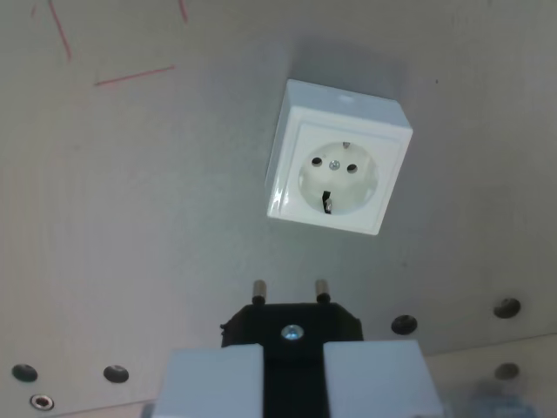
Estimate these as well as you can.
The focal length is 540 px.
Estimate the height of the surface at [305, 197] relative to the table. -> 4.5 centimetres.
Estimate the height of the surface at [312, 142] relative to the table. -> 4.9 centimetres.
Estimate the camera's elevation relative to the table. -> 28.5 centimetres.
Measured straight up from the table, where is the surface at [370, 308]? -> 0.0 centimetres.
